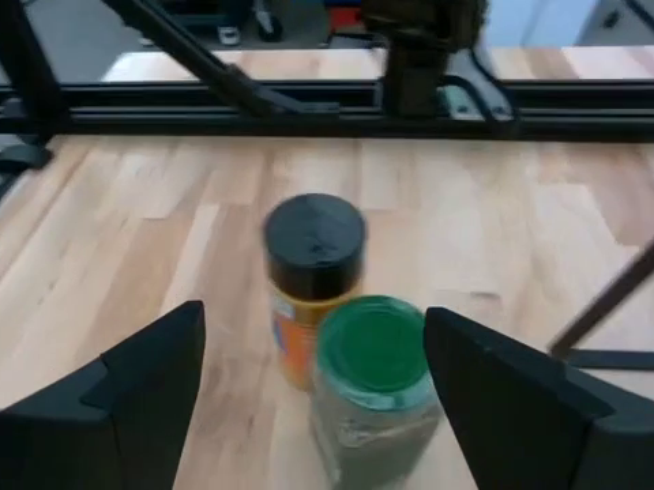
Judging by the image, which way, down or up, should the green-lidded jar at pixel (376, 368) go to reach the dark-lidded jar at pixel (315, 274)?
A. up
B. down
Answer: A
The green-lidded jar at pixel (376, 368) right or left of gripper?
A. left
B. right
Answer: B
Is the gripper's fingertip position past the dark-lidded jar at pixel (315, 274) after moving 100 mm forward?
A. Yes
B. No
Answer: A
